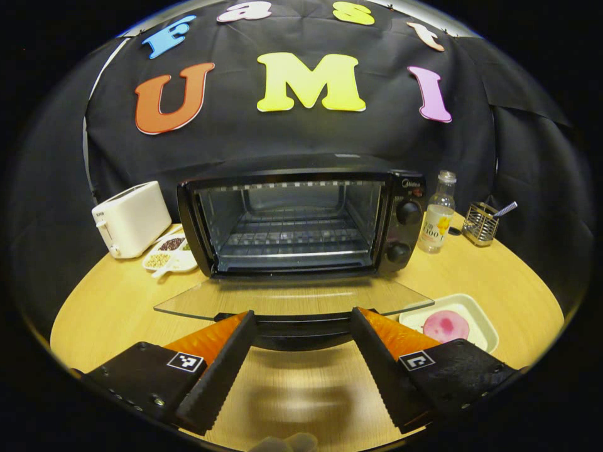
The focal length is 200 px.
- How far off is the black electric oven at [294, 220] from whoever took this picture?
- 41.4 cm
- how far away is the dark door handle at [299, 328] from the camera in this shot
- 13.5 cm
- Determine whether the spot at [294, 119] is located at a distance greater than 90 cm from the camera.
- no
